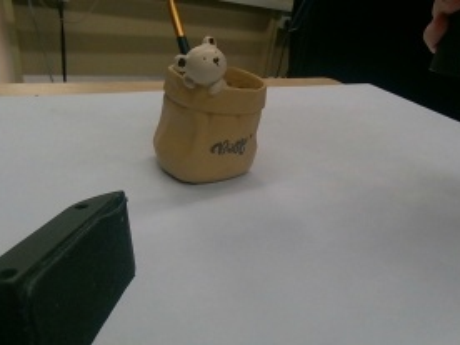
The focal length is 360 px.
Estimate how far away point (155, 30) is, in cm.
157.5
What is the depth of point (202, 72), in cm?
23.6
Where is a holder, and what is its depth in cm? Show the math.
Position in the image: (207, 135)
Edge pixels: (164, 90), (264, 102)
Size in pixels = sqrt((264 - 164)^2 + (102 - 90)^2) = 101 px
Physical size: about 7.4 cm
Depth = focal length * physical size / size in pixels = 360 * 7.4 / 101 = 26.4 cm
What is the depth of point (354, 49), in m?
1.333
